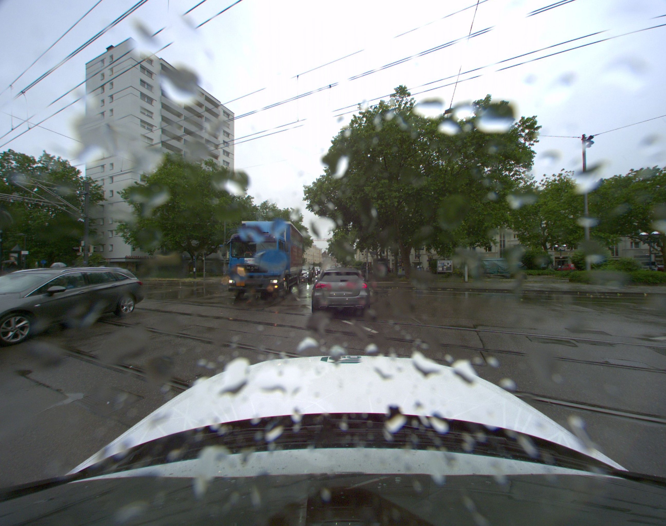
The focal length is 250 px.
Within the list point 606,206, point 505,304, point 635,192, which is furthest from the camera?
point 606,206

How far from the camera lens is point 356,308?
22.8 ft

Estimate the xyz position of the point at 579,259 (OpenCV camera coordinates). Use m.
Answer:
(24.54, -0.23, 25.25)

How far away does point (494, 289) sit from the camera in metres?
16.5

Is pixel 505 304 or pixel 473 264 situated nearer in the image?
pixel 505 304

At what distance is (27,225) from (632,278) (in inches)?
2959

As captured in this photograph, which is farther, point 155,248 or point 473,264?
point 155,248

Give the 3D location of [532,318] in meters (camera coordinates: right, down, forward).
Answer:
(5.30, 1.53, 6.79)

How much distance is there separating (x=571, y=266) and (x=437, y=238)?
17146 millimetres

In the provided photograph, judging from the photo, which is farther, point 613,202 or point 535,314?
point 613,202

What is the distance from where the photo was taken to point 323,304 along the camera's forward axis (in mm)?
6964

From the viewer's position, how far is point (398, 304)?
9.72 m

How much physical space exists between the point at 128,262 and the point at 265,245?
166 ft

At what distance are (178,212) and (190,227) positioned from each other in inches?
361

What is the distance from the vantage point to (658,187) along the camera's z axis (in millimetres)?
37957

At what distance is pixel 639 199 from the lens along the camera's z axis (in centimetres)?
3680

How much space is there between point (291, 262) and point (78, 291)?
8.37m

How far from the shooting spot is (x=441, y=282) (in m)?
21.7

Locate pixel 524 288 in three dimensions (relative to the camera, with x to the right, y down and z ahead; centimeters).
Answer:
(1235, 178, 1651)

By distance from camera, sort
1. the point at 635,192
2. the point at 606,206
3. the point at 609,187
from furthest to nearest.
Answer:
1. the point at 606,206
2. the point at 609,187
3. the point at 635,192

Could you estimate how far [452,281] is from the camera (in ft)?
76.6

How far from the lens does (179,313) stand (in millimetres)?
7923

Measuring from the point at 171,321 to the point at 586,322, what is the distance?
1080cm
